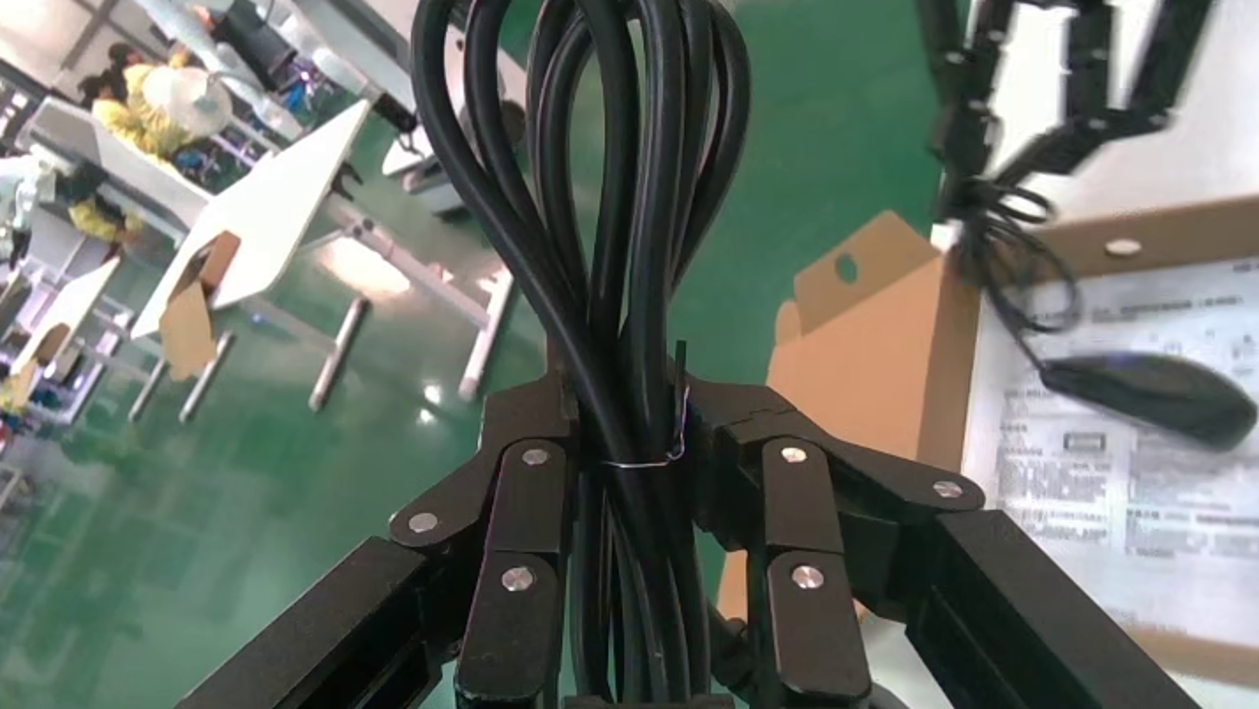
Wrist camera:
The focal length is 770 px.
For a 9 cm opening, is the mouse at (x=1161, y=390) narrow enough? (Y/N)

Y

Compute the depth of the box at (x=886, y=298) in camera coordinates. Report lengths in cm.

Roughly 52.5 cm from the viewpoint.

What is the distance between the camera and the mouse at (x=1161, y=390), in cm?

Its depth is about 39.9 cm.

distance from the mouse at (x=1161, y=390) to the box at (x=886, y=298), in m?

Roughly 0.165 m.

